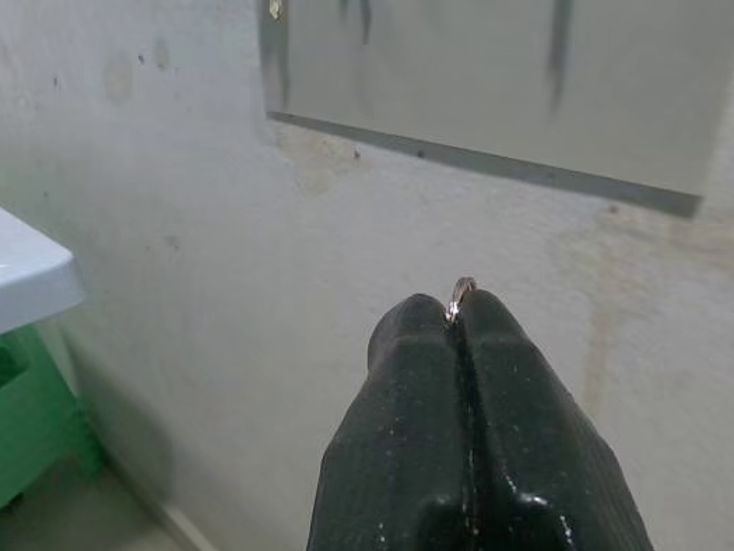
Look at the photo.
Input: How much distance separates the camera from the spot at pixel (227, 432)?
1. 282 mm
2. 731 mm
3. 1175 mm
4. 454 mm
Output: 2.
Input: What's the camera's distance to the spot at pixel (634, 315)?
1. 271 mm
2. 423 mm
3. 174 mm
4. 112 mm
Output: 1.
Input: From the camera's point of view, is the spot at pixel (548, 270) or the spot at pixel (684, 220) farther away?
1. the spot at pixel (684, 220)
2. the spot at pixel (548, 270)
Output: 2.
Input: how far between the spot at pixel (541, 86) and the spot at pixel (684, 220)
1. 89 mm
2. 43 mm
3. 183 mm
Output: 1.
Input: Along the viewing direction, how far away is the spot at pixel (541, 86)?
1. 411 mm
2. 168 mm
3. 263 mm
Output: 3.
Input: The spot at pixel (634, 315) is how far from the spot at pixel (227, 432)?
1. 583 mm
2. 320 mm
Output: 1.
